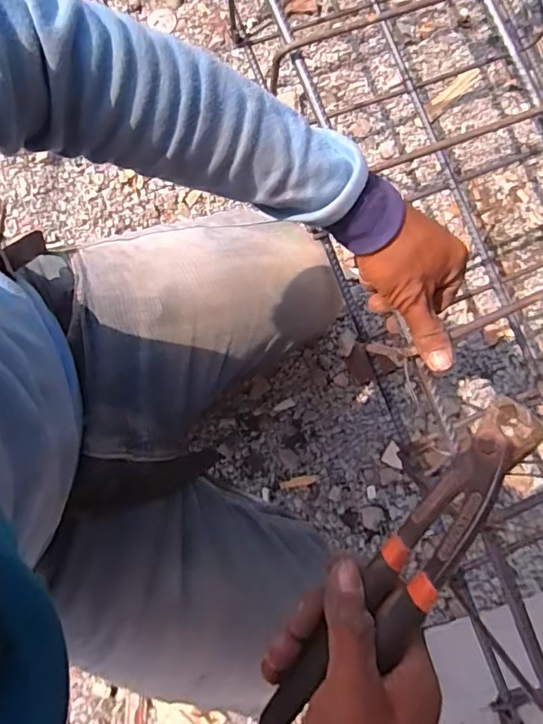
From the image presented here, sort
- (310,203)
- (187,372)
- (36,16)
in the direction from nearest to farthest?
(36,16)
(310,203)
(187,372)

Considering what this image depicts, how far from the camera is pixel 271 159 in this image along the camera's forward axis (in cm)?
27.5

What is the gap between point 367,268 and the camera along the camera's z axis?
35.1cm

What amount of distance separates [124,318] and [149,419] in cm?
9.8

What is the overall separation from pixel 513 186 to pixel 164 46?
27.89 inches

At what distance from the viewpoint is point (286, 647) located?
33.0cm

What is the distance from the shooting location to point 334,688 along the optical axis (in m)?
0.282

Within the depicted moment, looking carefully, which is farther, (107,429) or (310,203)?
(107,429)

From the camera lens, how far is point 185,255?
51.7 centimetres

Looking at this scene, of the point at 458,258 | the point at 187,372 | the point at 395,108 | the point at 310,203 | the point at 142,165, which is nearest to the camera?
the point at 142,165

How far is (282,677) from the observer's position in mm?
332

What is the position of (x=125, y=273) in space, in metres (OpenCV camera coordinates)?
(-0.147, -0.098, 0.497)

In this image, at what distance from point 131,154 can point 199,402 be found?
316 millimetres

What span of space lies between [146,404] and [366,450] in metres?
0.396

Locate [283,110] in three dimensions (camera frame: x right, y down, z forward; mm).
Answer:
(7, -156, 278)

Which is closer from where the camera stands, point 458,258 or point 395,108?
point 458,258

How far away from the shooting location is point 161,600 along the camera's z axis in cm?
49.9

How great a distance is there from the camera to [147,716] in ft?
2.717

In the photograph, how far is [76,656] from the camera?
51.6 centimetres

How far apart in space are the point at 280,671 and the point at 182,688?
0.247 meters

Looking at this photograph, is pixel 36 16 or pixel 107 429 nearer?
pixel 36 16

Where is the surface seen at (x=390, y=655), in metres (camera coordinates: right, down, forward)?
(0.058, 0.131, 0.300)

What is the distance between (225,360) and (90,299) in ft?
0.493
